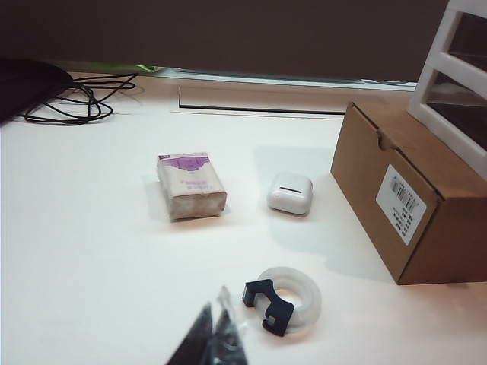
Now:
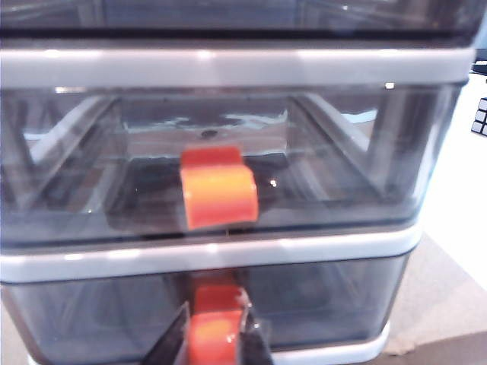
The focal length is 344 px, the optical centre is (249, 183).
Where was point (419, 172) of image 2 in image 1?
out of view
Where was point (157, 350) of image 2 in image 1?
on the gripper
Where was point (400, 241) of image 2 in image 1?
out of view
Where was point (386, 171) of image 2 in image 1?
out of view
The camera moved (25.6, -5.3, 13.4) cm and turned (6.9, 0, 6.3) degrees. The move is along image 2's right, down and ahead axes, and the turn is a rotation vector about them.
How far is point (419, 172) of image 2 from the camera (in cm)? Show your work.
Same point in image 1: out of view, so can't triangulate
Estimated depth ≈ 10.2 cm
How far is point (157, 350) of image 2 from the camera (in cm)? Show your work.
Same point in image 1: it moves with the camera, so can't triangulate
Estimated depth ≈ 7.9 cm
